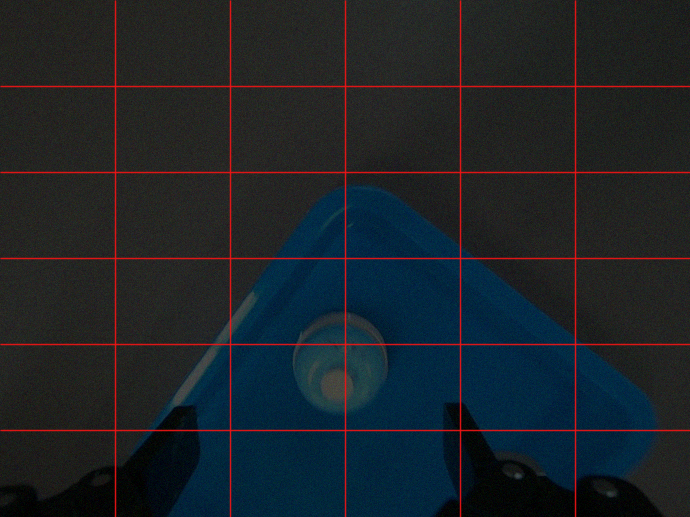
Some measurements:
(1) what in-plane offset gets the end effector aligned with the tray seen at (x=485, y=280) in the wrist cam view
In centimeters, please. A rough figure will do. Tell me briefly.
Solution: The offset is 9 centimetres to the right and 4 centimetres up.
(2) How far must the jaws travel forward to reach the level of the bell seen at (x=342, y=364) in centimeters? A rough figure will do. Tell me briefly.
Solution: 8 centimetres along the approach axis.
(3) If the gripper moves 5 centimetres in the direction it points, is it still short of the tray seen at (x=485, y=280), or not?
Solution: yes
